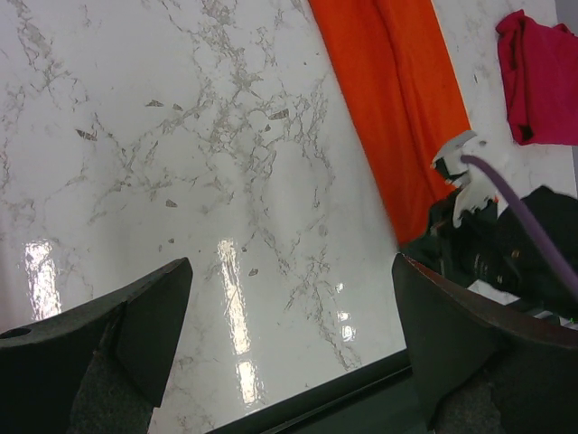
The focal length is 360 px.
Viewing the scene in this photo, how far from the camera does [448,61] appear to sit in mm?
483

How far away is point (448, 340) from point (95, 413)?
0.289 ft

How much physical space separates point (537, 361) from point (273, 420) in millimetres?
361

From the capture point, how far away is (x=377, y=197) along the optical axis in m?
0.440

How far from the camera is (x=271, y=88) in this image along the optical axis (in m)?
0.376

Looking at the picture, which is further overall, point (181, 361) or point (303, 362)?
point (303, 362)

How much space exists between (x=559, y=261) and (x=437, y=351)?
15.8 centimetres

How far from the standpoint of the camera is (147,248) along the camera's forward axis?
1.023 feet

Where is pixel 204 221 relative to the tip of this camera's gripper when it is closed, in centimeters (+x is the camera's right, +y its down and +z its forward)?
(-8.4, -1.6, 18.7)

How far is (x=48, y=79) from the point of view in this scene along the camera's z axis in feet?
0.922

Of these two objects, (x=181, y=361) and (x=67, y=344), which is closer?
(x=67, y=344)

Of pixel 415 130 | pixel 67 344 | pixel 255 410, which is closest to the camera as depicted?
pixel 67 344

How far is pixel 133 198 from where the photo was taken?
308mm

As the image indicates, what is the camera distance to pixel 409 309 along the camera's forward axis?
12.6cm

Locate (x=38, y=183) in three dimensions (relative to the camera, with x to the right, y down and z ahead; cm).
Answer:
(-20.1, -2.7, 27.5)

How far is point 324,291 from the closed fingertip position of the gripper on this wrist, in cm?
25.9

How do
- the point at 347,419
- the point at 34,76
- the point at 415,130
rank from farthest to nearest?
the point at 415,130 > the point at 347,419 > the point at 34,76

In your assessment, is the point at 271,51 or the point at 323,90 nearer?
the point at 271,51

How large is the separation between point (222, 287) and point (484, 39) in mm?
558

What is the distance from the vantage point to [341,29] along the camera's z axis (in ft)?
1.365

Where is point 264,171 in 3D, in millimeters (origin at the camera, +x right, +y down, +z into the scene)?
(-31, -49, 368)

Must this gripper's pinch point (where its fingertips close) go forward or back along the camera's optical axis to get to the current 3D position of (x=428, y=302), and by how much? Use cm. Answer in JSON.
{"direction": "back", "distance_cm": 4.1}

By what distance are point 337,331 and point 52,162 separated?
32.3 cm

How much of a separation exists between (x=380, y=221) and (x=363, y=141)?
0.100 m

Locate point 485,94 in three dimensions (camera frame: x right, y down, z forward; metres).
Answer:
(0.302, -0.196, 0.555)

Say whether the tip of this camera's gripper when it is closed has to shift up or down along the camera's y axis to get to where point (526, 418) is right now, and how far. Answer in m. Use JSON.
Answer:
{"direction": "down", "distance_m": 0.019}

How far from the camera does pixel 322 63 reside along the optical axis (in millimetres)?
409
